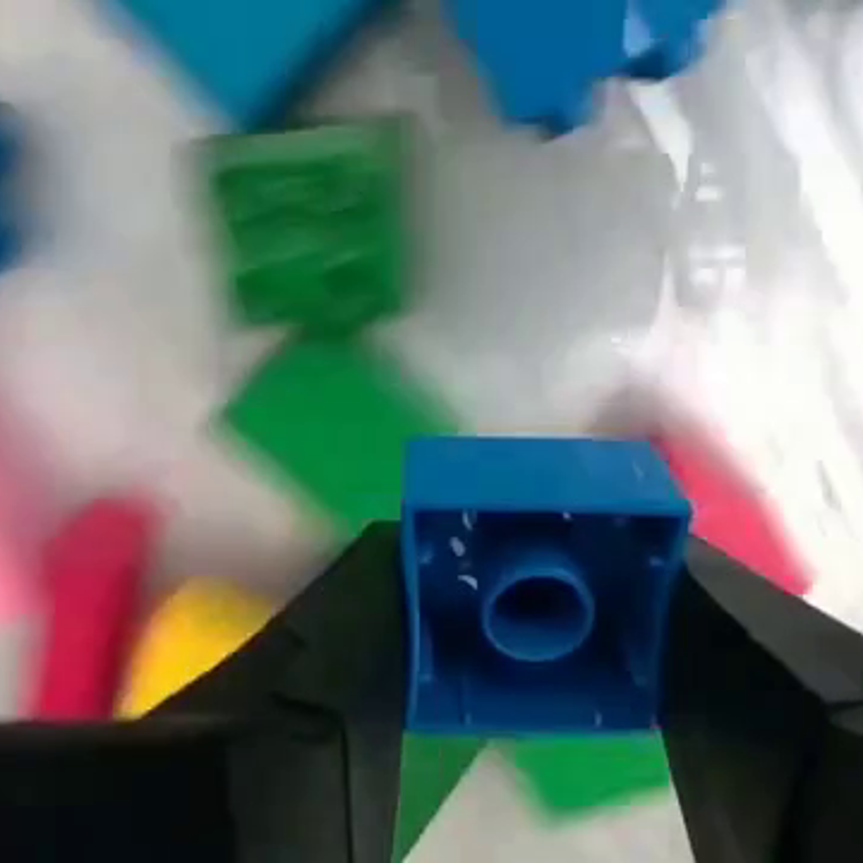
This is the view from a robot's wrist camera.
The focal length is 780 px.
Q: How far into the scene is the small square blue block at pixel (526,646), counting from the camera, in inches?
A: 3.4 in
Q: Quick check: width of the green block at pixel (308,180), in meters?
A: 0.030 m
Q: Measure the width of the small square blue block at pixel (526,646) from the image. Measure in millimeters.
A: 29 mm
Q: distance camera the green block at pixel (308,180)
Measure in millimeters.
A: 127 mm
